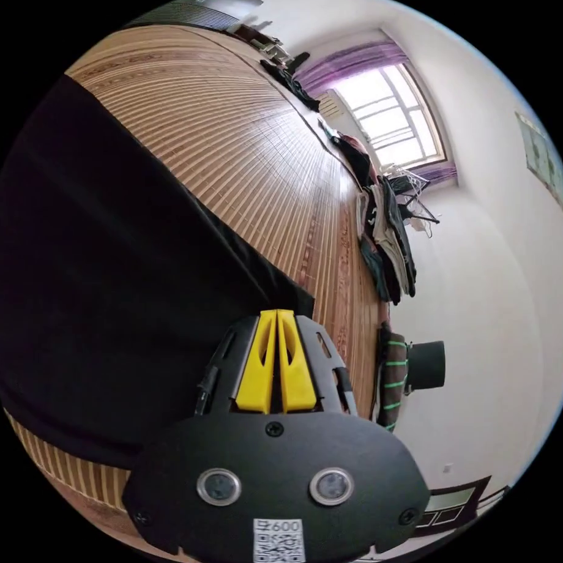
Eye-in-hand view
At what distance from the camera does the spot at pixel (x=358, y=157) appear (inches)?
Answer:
~34.1 in.
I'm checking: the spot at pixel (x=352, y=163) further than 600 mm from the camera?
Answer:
Yep.
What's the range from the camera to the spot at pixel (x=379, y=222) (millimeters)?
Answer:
~525 mm.
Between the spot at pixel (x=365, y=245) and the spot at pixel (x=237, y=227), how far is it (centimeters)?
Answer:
~51.1 cm.
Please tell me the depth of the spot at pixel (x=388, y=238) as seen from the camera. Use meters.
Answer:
~0.520 m.
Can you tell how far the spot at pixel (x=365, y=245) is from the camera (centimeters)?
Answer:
~57.5 cm.
